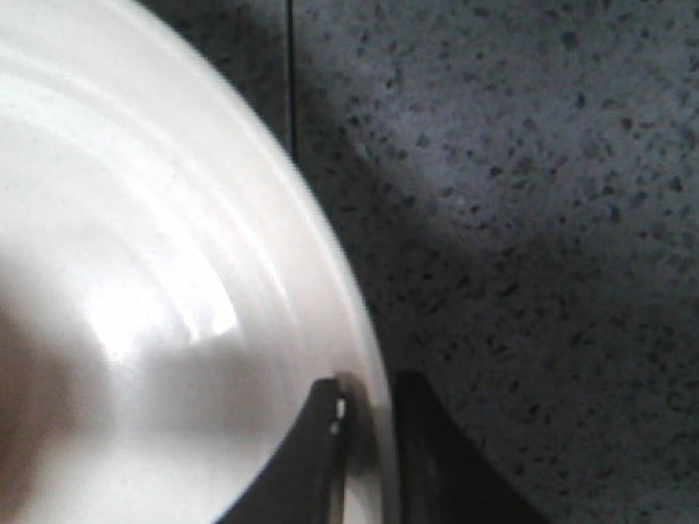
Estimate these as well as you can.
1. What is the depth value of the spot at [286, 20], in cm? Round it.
13 cm.
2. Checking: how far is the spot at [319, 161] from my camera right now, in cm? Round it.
13 cm.
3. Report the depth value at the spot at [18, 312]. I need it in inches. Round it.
5 in.
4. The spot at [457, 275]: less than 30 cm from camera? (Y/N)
Y.
